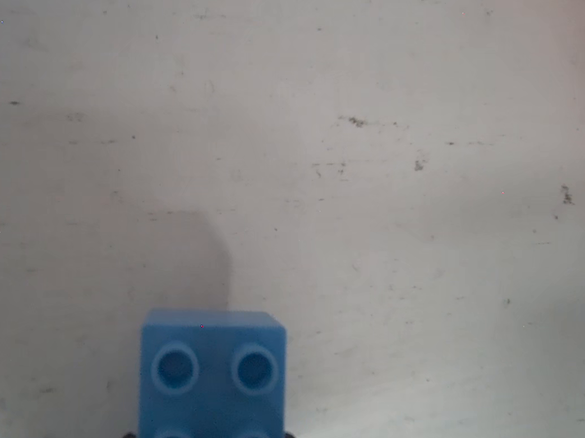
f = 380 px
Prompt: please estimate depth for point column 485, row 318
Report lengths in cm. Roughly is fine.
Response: 16 centimetres.

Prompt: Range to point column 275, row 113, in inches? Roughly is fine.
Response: 5 inches.

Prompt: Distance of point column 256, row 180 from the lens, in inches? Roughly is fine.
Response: 5 inches.

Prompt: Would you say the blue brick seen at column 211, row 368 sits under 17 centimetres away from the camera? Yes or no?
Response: Yes.

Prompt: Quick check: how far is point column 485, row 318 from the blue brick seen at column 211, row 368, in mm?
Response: 123 millimetres.

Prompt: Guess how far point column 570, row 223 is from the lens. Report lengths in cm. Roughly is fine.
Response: 19 centimetres.

